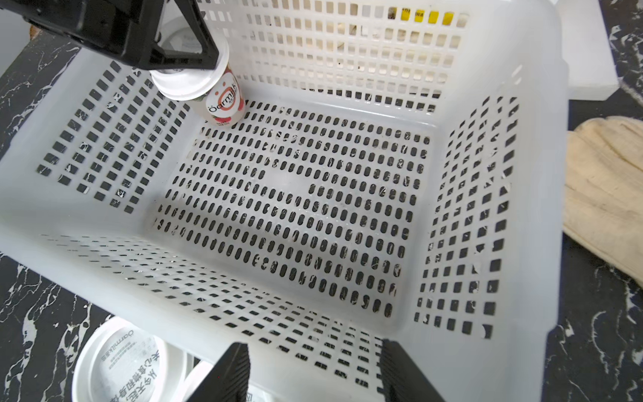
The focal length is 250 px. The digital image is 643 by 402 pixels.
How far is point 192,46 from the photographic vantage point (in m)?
0.213

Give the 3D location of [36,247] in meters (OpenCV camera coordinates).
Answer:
(-0.178, 0.027, 0.152)

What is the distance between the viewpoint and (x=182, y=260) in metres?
0.221

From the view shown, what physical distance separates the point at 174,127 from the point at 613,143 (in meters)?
0.421

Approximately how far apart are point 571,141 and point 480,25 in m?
0.131

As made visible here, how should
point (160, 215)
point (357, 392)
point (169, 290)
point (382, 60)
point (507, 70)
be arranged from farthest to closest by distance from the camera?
point (160, 215), point (382, 60), point (507, 70), point (169, 290), point (357, 392)

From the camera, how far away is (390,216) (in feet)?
0.771

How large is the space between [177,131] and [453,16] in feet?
0.929

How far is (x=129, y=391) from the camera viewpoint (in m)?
0.150

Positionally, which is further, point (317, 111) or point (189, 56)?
point (317, 111)

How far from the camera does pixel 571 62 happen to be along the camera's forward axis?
0.260m

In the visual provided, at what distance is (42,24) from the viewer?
14.2 centimetres

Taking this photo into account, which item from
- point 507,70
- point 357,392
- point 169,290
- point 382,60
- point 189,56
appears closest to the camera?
point 357,392

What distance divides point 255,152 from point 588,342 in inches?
12.60

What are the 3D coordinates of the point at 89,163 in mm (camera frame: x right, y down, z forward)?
(-206, -31, 220)

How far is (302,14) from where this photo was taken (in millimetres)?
230

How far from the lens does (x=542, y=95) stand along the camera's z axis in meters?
0.146

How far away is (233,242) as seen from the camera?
0.243 meters

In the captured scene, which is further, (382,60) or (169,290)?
(382,60)

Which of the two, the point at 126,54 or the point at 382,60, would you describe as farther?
the point at 382,60

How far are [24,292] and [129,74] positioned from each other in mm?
244

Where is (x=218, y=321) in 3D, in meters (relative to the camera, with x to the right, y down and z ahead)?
(-0.055, 0.060, 0.132)

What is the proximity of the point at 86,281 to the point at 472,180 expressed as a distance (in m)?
0.249
